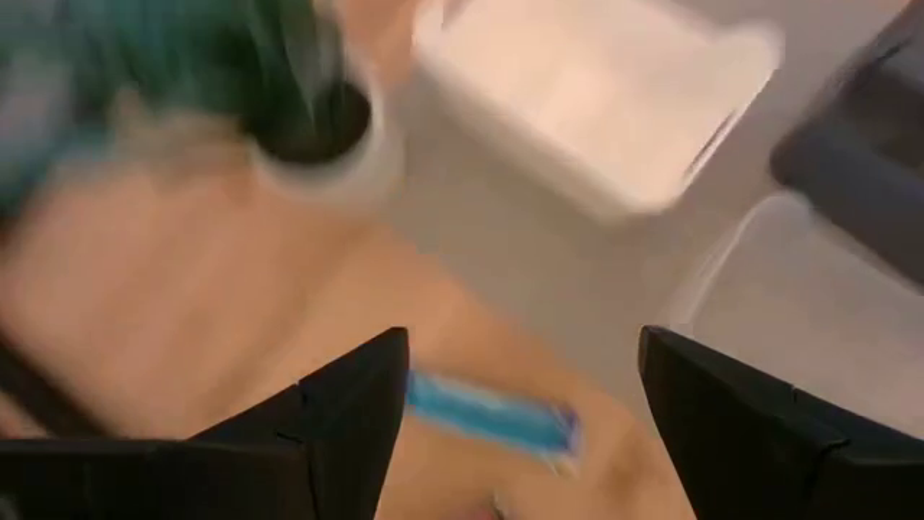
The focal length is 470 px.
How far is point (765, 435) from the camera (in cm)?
6.4
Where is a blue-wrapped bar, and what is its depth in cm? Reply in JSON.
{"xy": [491, 413], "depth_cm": 32.5}
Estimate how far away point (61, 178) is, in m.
0.374
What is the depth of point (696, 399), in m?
0.080
